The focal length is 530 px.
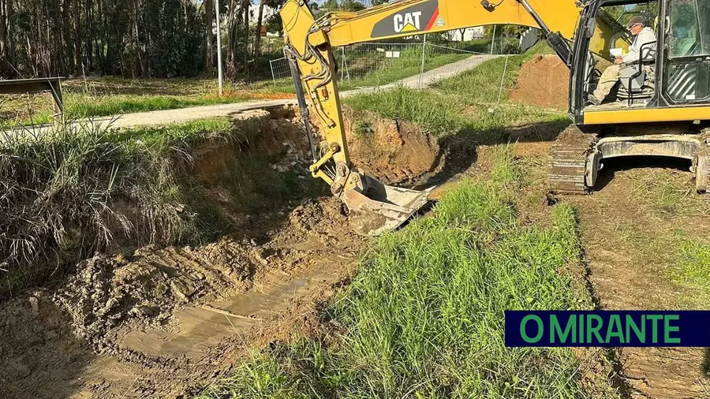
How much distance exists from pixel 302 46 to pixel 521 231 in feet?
11.4

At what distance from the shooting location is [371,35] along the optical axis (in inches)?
259

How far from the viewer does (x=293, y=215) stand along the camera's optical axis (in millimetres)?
6953

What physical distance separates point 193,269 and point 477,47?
29.6 m

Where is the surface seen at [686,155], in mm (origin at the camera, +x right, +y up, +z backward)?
(4117, 543, -6621)

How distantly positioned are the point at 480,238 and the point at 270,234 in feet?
8.45

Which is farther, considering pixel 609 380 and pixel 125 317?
pixel 125 317

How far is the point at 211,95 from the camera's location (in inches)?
535

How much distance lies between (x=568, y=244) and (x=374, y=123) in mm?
5517

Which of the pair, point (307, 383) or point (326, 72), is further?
point (326, 72)

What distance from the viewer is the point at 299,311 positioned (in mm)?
4234

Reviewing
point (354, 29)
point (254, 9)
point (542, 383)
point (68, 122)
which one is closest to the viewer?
point (542, 383)

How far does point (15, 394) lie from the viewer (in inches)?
145

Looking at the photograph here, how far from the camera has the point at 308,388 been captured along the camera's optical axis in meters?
3.23

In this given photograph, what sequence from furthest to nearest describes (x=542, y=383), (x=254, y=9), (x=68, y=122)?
(x=254, y=9)
(x=68, y=122)
(x=542, y=383)

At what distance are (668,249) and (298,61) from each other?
15.2ft

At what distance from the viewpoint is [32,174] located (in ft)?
16.4

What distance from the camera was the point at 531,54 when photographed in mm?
21562

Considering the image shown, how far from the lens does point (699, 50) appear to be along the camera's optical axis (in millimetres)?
6035

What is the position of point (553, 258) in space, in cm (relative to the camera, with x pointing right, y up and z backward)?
(178, -53, -479)

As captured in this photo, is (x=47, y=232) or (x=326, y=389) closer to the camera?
(x=326, y=389)

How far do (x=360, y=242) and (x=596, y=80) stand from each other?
3.92m

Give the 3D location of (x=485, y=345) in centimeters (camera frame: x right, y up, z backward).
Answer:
(85, -95, -348)
